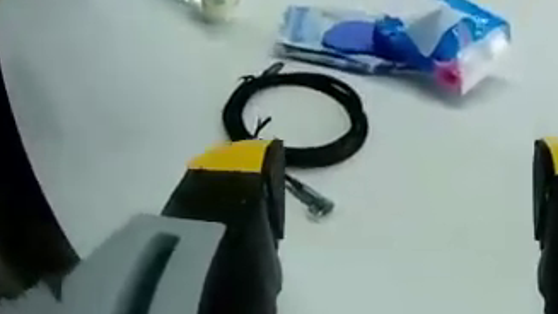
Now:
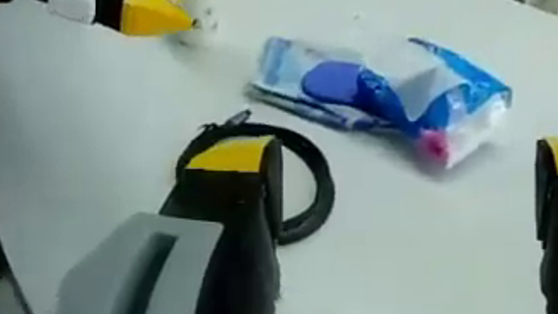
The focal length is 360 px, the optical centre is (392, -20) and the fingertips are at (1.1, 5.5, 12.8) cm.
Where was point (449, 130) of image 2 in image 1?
[460, 57]
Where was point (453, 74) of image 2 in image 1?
[456, 12]
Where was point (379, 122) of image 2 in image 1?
[396, 64]
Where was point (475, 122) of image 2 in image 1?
[481, 50]
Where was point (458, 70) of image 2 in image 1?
[461, 9]
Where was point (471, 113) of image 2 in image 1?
[477, 41]
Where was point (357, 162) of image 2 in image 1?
[383, 98]
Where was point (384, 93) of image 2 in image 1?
[398, 37]
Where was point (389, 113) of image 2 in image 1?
[405, 55]
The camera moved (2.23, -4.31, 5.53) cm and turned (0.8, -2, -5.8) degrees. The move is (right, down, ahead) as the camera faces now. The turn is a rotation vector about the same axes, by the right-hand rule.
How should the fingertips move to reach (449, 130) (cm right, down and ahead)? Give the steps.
In image 1: (460, 57)
Lens distortion: too large to triangulate
Depth by eye ≈ 30.2 cm
Right of the camera ≈ 5.1 cm
Down from the camera ≈ 13.5 cm
Offset = (right, down, depth) - fingertips = (5.1, 13.5, 30.2) - (1.1, 5.5, 12.8) = (4.0, 8.0, 17.4) cm
Between the fingers? no
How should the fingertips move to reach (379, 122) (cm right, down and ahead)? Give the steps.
In image 1: (396, 64)
Lens distortion: too large to triangulate
Depth by eye ≈ 35.2 cm
Right of the camera ≈ -1.4 cm
Down from the camera ≈ 14.6 cm
Offset = (right, down, depth) - fingertips = (-1.4, 14.6, 35.2) - (1.1, 5.5, 12.8) = (-2.5, 9.1, 22.4) cm
Between the fingers? no
